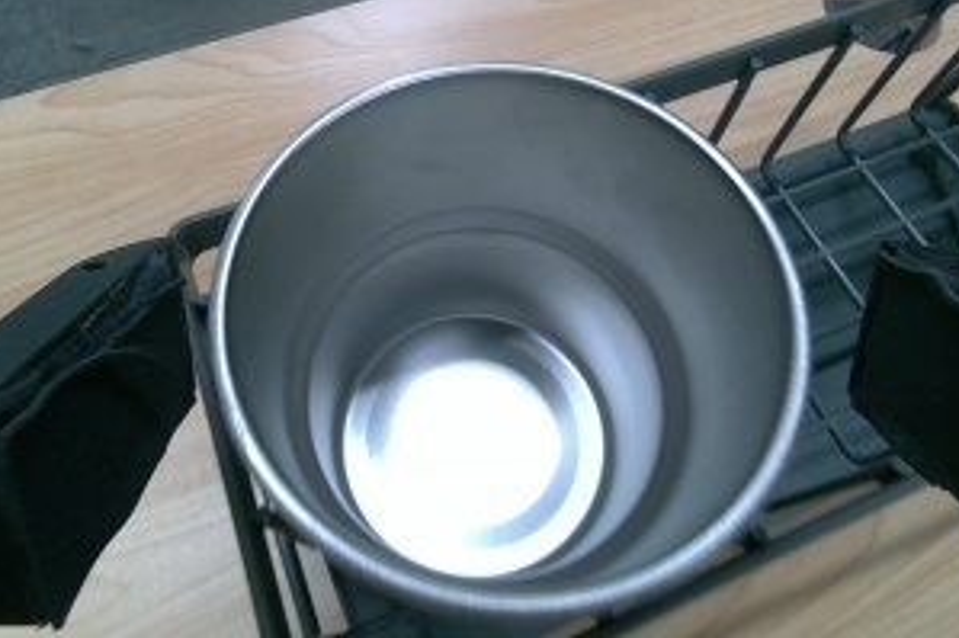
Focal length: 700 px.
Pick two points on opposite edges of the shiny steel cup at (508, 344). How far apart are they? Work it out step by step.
Physical size: about 7.5 cm
Opposite edges: (210, 344), (806, 344)
Apparent size = 806 - 210 = 596 px
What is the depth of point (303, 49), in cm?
28.5
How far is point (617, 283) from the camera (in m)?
0.124
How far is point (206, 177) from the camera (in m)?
0.256
